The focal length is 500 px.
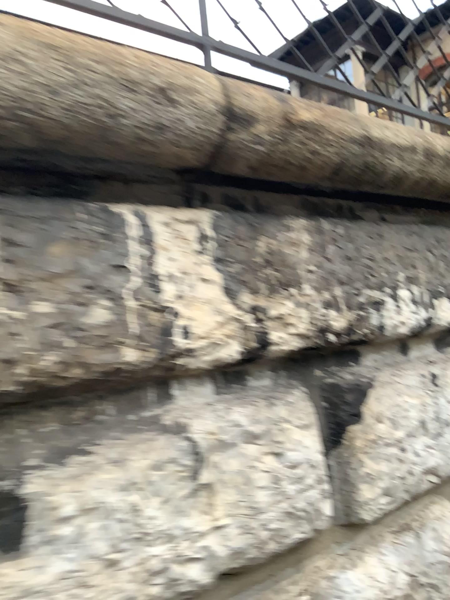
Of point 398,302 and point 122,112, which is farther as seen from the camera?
point 398,302

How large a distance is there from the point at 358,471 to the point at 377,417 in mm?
148

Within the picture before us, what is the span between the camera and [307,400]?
1.19 m

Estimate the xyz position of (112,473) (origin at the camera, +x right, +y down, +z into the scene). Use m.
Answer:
(-0.19, 0.30, 0.85)

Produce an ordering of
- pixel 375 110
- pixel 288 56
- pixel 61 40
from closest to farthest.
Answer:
pixel 61 40 → pixel 288 56 → pixel 375 110

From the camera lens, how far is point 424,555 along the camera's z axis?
1.29 m

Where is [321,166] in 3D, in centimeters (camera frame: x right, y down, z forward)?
(23, -30, 117)

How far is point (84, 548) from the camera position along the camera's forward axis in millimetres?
794

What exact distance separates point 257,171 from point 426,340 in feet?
2.84

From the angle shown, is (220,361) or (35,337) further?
(220,361)

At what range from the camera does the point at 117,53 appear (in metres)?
0.83

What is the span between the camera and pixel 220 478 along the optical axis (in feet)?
3.23

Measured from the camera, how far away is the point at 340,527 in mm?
1274

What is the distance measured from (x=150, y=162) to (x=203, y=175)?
24 centimetres

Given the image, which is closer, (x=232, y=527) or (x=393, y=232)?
(x=232, y=527)

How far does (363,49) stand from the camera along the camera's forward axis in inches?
63.5

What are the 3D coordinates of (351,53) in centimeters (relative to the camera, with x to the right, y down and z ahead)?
(40, -76, 158)

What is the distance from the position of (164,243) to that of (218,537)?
57 centimetres

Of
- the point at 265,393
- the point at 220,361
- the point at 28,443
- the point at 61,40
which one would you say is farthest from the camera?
the point at 265,393

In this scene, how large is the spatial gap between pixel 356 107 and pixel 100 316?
1.05 m

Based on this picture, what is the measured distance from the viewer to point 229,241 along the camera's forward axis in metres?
1.08

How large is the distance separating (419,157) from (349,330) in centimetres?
51

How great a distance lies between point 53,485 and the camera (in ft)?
2.59
